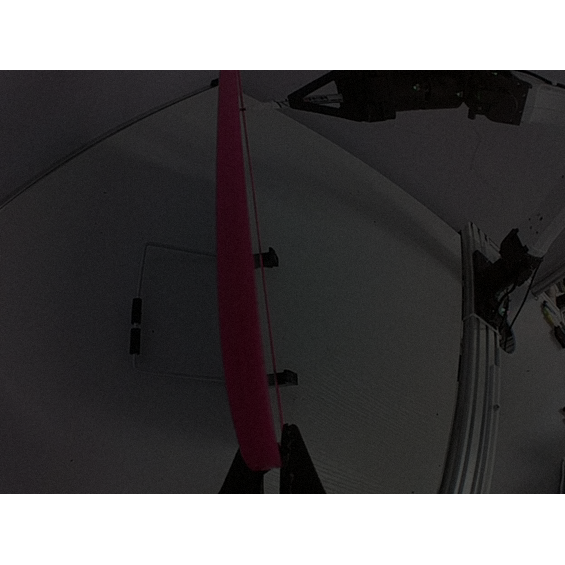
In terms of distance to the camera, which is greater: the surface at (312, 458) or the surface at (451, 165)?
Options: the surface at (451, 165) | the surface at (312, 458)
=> the surface at (451, 165)
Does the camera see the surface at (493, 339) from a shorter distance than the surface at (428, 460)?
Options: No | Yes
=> No
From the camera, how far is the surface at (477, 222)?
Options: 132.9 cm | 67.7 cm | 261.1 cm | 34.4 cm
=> 67.7 cm
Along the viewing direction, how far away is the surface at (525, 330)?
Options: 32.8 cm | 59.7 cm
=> 59.7 cm
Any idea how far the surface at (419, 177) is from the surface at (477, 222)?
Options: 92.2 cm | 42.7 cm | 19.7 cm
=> 19.7 cm
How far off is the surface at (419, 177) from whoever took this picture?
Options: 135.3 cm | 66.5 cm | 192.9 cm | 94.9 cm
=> 66.5 cm
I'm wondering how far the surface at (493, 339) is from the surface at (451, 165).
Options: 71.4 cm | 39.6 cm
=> 39.6 cm
